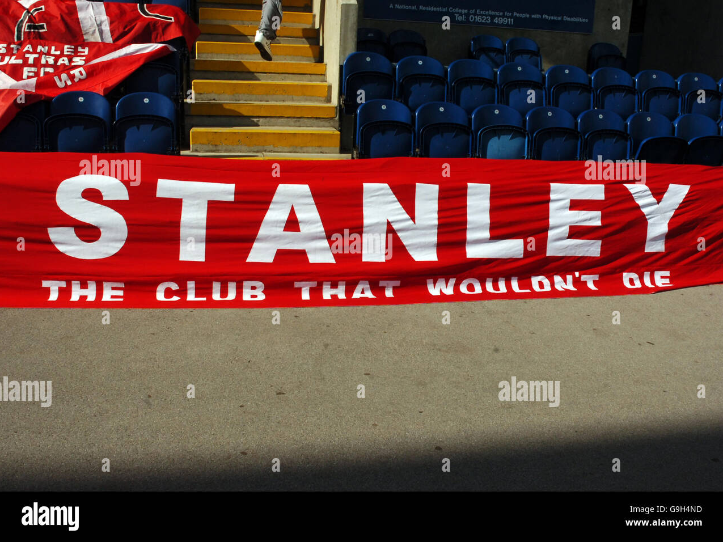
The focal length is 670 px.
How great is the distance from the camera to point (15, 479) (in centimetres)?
308

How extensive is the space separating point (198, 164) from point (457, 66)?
5937 millimetres

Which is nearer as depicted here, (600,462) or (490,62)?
(600,462)

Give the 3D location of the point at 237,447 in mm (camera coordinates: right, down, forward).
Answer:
(-643, 919, 3473)

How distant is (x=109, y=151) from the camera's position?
7.81 m

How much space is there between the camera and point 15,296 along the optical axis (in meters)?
5.58

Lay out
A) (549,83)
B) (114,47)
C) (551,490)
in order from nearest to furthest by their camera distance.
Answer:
1. (551,490)
2. (114,47)
3. (549,83)

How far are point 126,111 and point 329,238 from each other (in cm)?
371

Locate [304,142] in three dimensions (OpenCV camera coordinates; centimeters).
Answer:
(-81, -182, 943)

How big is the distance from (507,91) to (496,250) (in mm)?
4728

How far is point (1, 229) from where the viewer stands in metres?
5.57

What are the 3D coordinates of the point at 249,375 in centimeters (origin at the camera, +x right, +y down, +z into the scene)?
(-73, 68, 433)

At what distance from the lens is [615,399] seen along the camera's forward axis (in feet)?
13.8

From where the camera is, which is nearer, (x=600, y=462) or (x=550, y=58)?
(x=600, y=462)

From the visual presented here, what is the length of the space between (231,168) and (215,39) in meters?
6.05

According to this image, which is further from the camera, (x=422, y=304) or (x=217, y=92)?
(x=217, y=92)

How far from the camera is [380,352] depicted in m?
4.82

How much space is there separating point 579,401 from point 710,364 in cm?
141

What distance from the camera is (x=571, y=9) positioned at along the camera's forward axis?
13.4 meters

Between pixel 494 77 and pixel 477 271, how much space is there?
5647 mm

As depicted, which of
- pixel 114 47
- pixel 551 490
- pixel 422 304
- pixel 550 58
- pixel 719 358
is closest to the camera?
pixel 551 490

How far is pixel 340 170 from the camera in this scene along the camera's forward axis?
6.10 m
